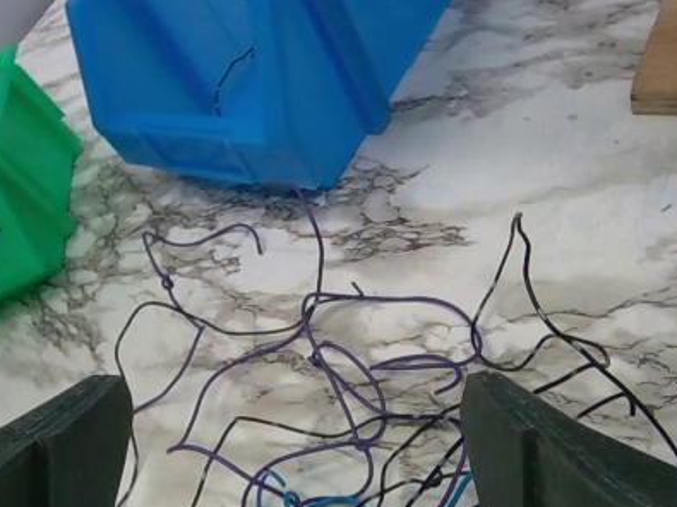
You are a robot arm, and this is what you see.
- Answer left or right: which side of the hand is the blue bin seen at (269, 43) on in the photo?
- Left.
- If the gripper moves 270 mm forward, will its fingertips overshoot the blue bin seen at (269, 43)?
- Yes.
